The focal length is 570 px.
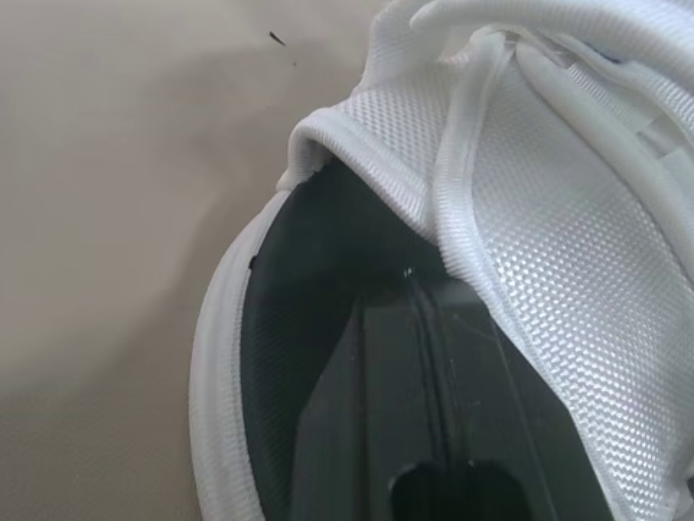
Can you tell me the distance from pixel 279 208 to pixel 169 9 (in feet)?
0.287

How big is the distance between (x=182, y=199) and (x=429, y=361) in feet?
0.257

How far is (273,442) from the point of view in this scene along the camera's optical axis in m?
0.080

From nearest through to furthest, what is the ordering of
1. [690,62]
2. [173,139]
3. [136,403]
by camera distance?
[690,62], [136,403], [173,139]

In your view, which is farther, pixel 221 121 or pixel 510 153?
pixel 221 121

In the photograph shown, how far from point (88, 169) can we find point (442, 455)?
0.302ft

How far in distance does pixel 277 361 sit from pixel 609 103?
7.4cm

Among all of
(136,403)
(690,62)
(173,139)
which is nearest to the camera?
(690,62)

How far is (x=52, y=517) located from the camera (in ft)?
0.260

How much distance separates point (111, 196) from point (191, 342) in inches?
1.38

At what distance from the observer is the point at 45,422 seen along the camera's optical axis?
0.278ft

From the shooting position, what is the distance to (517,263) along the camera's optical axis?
0.299 feet

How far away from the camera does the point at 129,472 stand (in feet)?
0.281

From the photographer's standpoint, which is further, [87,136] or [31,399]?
[87,136]

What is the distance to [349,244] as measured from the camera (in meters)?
0.096

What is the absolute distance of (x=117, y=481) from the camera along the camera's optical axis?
0.277 feet

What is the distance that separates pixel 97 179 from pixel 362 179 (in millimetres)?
54

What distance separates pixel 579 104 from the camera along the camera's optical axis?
0.336 ft

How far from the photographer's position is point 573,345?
0.091 metres

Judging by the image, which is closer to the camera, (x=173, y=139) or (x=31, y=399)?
(x=31, y=399)

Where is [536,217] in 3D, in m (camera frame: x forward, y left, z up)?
(0.095, -0.032, 0.007)

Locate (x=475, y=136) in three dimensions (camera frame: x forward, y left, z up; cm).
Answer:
(9.9, -2.2, 2.1)

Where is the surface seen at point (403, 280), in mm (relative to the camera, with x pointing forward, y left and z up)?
(89, -9, -3)
